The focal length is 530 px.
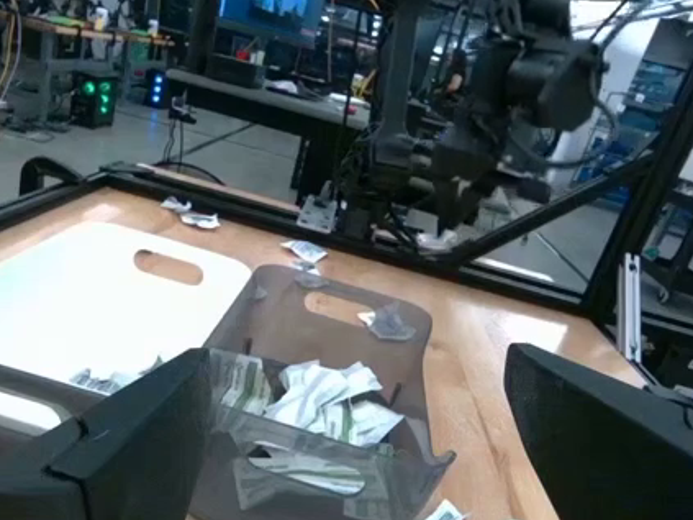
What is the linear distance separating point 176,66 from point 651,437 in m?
1.24

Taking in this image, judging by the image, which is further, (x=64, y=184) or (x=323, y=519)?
(x=64, y=184)

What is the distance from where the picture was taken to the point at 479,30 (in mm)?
546

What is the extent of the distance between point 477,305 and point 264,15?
86.8 centimetres

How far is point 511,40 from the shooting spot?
1.678 feet

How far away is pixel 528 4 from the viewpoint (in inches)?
19.98

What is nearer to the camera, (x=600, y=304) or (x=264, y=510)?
(x=264, y=510)

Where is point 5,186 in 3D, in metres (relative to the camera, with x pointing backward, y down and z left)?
(-2.753, -0.404, 1.864)

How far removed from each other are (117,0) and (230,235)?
167.24 inches

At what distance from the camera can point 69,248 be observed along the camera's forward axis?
37.9cm

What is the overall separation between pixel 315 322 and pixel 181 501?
34.8 centimetres

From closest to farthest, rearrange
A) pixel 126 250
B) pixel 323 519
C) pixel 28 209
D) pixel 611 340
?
pixel 323 519 < pixel 126 250 < pixel 28 209 < pixel 611 340

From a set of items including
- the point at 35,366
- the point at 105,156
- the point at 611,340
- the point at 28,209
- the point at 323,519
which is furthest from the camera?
the point at 105,156

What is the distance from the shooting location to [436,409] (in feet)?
1.50

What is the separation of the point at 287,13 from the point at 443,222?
2.986 feet

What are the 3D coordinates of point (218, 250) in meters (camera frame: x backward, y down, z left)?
(-0.653, -0.012, 0.161)

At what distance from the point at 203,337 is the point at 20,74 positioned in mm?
4391

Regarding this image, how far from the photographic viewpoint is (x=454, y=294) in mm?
743

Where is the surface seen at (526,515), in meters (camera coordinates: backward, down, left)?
(-0.356, 0.170, -0.119)

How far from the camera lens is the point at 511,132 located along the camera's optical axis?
534 mm

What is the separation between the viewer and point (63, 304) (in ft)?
1.25

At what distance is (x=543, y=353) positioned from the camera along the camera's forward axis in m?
0.10

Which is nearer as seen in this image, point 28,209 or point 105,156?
point 28,209
